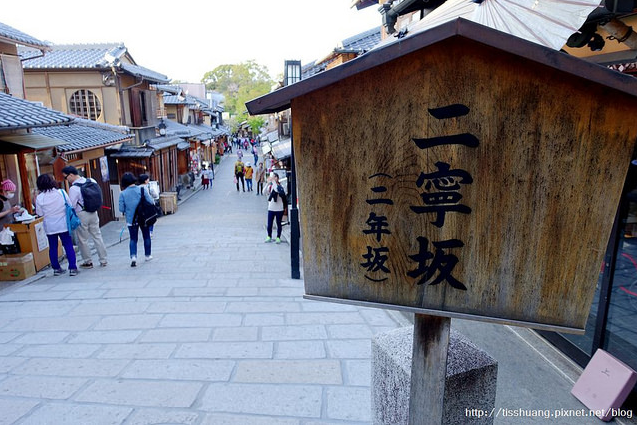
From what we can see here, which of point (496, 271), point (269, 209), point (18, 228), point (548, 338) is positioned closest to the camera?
point (496, 271)

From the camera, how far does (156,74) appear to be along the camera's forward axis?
2284 centimetres

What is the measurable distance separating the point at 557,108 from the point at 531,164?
25cm

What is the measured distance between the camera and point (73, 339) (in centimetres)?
531

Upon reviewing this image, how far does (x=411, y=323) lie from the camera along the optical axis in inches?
235

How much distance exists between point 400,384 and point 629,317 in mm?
3396

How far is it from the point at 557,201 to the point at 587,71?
0.55 metres

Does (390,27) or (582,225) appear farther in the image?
(390,27)

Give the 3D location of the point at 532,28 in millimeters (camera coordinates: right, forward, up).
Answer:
(1574, 3017, 1354)

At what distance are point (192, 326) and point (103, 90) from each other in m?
17.4

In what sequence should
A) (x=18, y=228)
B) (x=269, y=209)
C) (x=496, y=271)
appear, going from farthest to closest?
(x=269, y=209)
(x=18, y=228)
(x=496, y=271)

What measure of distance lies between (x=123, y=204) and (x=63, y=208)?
1047mm

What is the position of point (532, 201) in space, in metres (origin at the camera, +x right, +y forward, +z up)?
(0.96, 1.83, 0.05)

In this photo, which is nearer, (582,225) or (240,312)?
(582,225)

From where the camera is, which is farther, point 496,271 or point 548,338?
point 548,338

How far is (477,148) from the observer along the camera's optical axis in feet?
6.07

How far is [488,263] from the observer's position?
1.96m

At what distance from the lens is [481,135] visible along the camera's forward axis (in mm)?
1830

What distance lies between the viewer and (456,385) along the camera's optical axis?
2683mm

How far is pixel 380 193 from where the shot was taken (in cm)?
205

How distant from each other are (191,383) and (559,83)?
422 centimetres

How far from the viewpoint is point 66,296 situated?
22.7ft

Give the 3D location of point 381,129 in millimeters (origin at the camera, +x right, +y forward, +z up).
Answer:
(304, 1979, 400)
